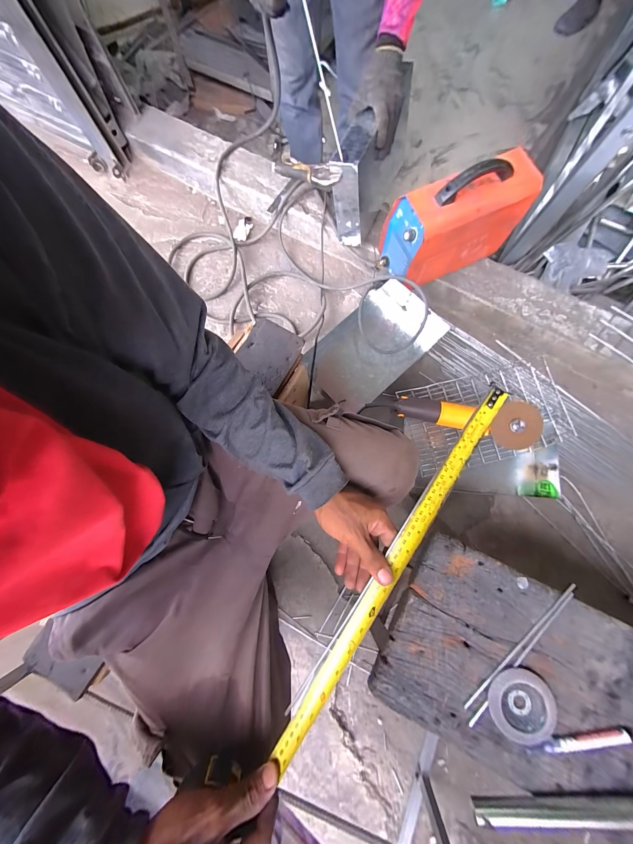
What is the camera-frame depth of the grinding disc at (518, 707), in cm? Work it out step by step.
Opposite edges: (522, 667), (522, 746)
Physical span across the line of sight ≈ 10.4 cm
Span in the image = 746 - 667 = 79 px
Focal length ≈ 270 px
Depth = focal length · physical span / span in the image = 270 · 10.4 / 79 = 35.5 cm
